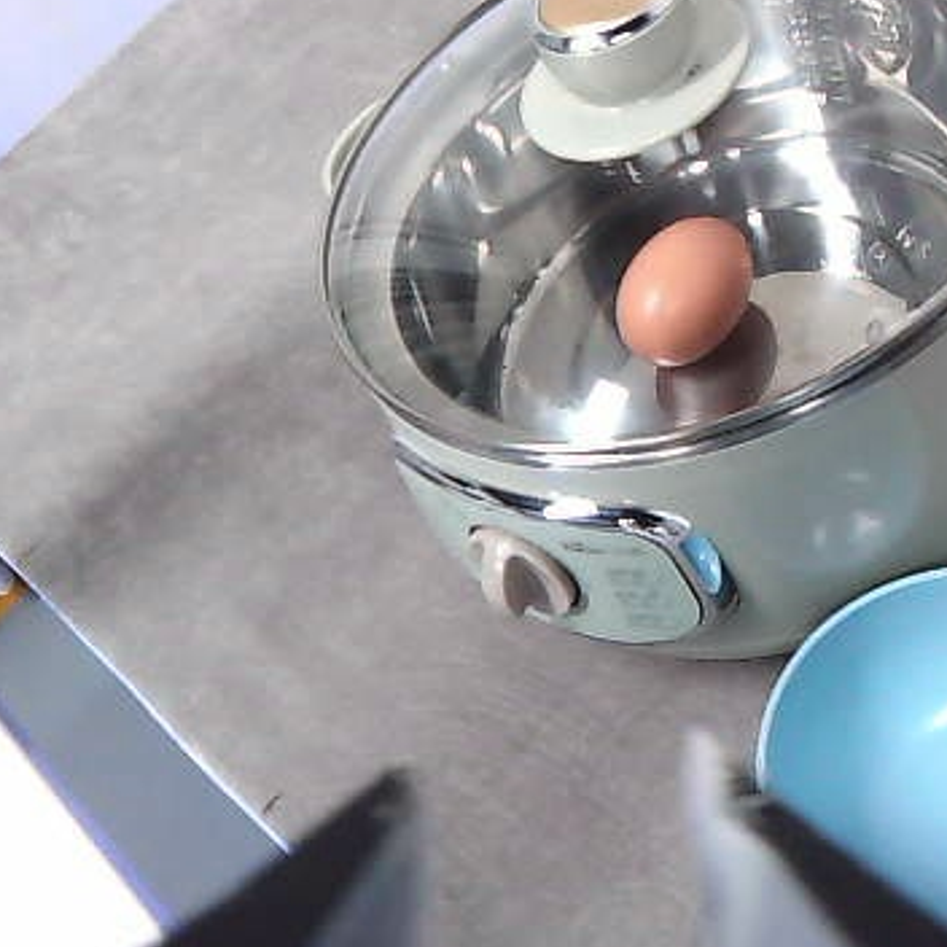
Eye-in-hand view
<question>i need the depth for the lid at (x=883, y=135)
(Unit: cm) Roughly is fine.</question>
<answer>41 cm.</answer>
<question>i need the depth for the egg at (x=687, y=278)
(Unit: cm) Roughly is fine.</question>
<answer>41 cm.</answer>
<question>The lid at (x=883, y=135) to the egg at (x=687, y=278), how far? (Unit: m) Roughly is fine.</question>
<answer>0.08 m.</answer>
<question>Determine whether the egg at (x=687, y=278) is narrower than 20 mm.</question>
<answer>No.</answer>
